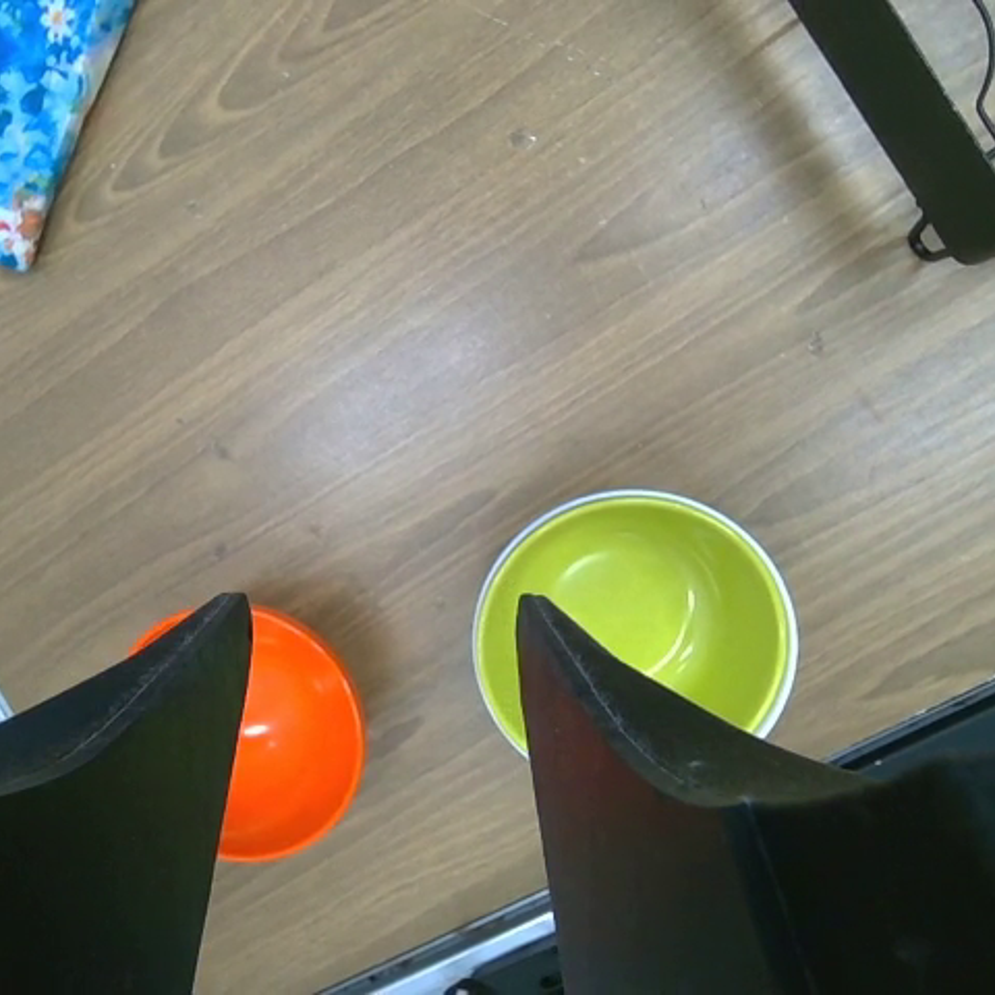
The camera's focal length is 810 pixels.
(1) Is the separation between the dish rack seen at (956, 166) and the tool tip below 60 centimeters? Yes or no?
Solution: yes
